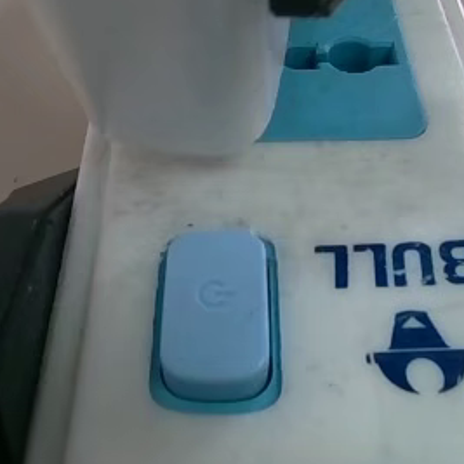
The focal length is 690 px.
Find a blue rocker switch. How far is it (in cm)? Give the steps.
Location: (218, 315)
Edges: (214, 232), (214, 402)
Span in pixels = 402 − 232 = 170 px
Real span ≈ 1.9 cm
Depth = focal length × real span ÷ span in pixels = 690 × 1.9 ÷ 170 = 7.7 cm
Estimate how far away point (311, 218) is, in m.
0.09
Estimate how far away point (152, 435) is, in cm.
6.8
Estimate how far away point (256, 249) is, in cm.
7.9
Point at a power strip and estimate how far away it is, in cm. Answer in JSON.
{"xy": [456, 186], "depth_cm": 8.8}
